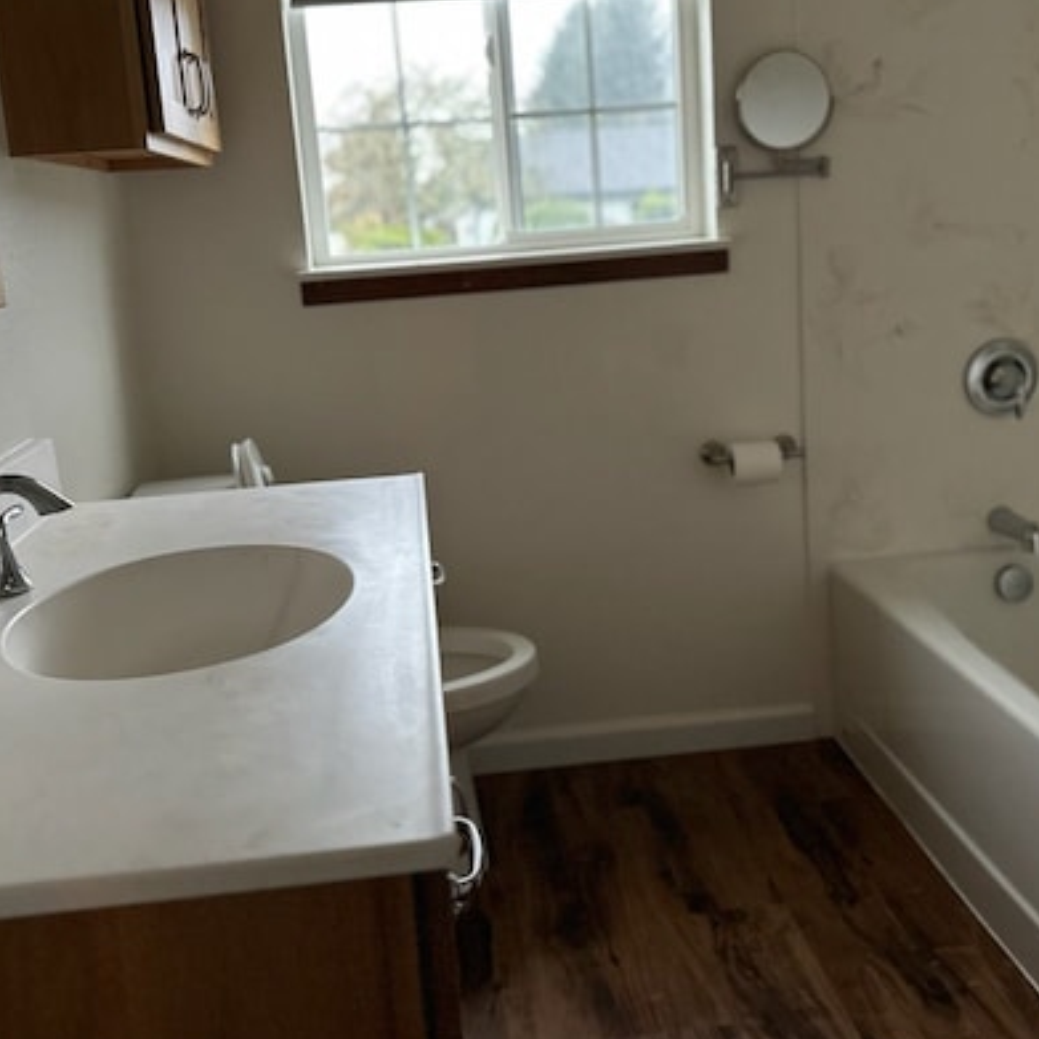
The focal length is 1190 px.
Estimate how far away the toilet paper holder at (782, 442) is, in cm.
257.6
